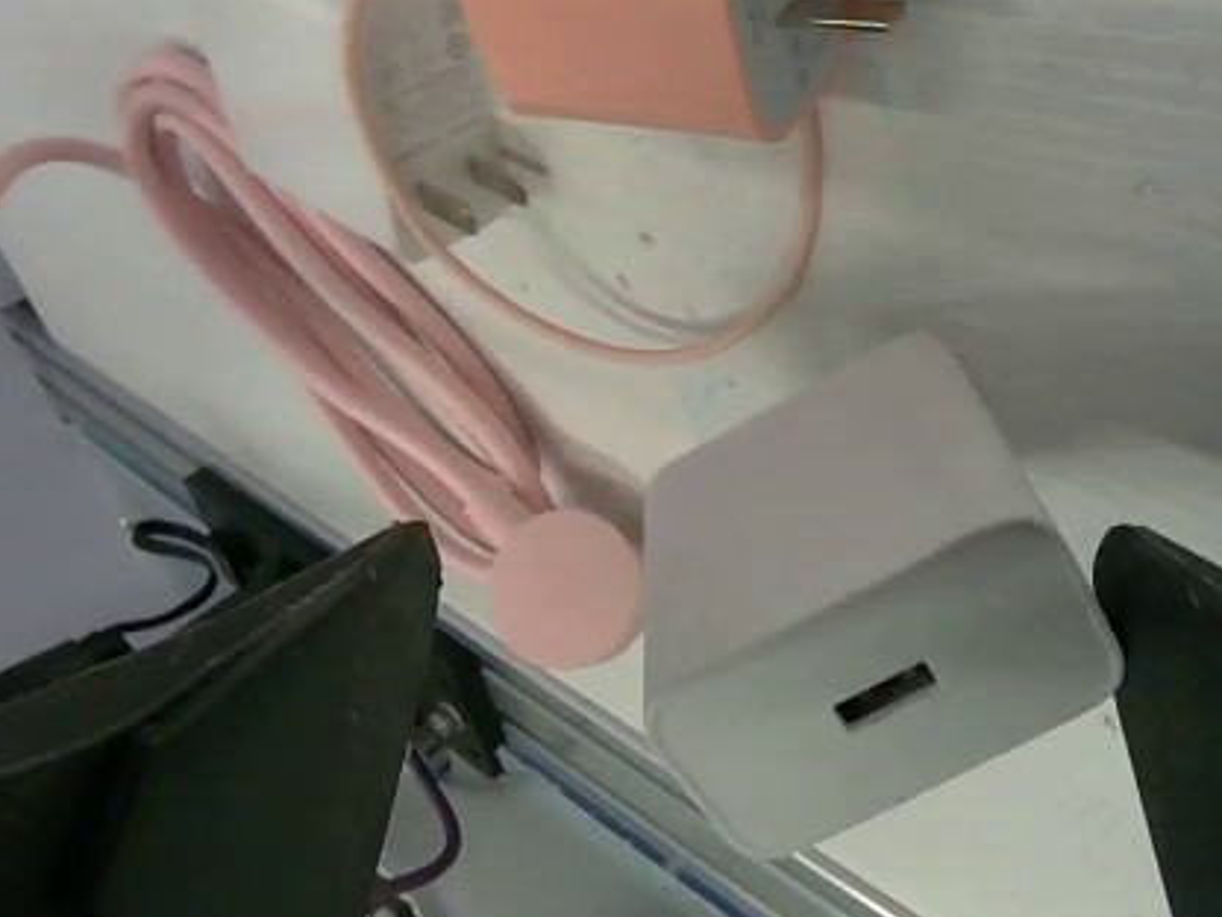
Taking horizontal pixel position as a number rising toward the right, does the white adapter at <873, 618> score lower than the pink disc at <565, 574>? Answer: no
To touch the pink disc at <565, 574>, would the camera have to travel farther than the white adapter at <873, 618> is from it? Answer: yes
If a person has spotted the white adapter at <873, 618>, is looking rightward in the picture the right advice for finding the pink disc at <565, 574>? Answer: no
